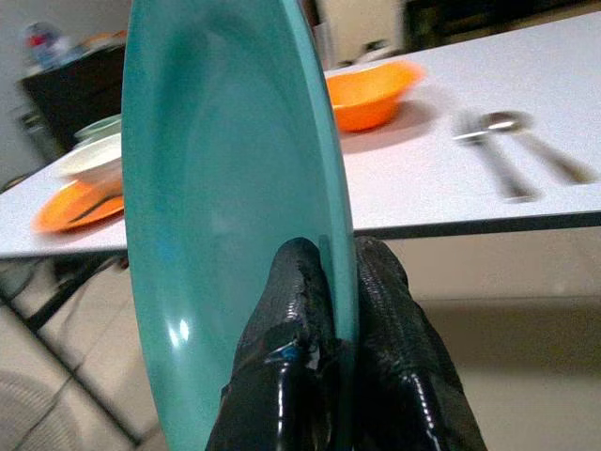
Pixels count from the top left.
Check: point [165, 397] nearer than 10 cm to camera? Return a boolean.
False
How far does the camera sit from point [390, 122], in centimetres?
52 cm.
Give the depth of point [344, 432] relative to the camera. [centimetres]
6 cm.
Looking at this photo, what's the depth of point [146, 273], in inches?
8 in.
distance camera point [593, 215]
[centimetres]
28 cm.
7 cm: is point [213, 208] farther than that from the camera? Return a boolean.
True
